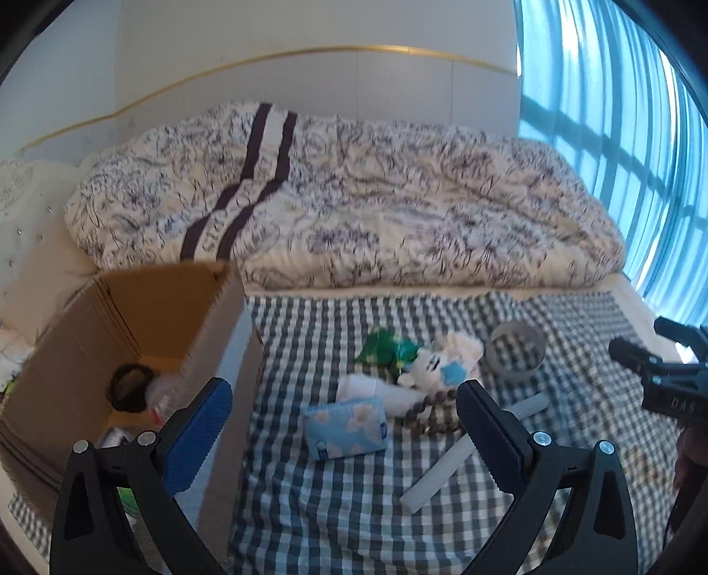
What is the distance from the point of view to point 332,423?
0.224 metres

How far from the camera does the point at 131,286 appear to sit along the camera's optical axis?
0.821 feet

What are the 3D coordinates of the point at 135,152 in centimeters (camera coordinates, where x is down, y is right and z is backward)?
(-44.6, -61.5, -53.5)

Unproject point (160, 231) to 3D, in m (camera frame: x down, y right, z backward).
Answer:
(-0.148, -0.378, -0.458)

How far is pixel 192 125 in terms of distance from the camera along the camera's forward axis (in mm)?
614

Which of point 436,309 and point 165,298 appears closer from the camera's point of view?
point 165,298

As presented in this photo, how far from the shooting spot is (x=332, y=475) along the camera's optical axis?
8.44 inches

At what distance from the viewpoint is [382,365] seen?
31.5 cm

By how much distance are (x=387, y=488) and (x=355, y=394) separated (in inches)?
3.81

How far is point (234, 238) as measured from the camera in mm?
467

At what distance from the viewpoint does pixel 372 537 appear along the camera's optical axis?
0.538ft

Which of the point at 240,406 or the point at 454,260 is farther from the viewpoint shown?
the point at 454,260

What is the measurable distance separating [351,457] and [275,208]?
0.486 metres

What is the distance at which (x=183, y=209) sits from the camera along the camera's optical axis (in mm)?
529

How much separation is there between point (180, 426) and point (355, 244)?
388 mm

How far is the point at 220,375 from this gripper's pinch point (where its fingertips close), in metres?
0.107

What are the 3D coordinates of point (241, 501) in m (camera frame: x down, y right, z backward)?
(0.177, -0.091, -0.184)

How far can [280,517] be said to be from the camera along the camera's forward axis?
173 millimetres

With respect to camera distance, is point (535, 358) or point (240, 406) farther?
point (535, 358)

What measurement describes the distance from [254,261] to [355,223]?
18.6cm

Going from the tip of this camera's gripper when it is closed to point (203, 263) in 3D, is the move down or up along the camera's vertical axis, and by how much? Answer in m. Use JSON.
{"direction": "up", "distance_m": 0.073}

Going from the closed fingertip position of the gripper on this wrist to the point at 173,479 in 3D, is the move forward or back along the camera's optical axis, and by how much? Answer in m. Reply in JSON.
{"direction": "back", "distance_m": 0.075}

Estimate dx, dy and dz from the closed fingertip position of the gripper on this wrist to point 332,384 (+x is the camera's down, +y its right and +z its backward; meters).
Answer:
(0.057, -0.012, -0.171)

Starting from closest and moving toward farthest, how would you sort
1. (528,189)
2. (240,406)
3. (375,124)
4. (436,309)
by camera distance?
1. (240,406)
2. (436,309)
3. (528,189)
4. (375,124)

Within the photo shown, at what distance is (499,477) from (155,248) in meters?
0.604

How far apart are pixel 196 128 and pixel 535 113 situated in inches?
55.66

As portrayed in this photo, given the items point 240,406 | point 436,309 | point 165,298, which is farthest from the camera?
point 436,309
